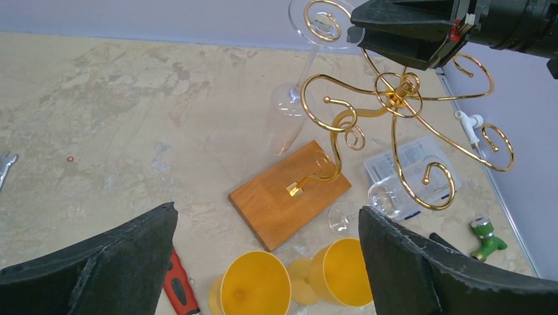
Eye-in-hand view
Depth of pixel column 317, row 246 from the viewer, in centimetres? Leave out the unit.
55.5
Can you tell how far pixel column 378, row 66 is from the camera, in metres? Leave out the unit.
0.822
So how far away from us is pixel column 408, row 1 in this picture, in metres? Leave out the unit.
0.252
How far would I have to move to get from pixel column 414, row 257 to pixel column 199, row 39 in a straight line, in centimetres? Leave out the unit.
69.2
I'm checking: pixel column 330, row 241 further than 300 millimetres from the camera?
yes
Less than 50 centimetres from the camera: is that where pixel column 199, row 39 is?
no
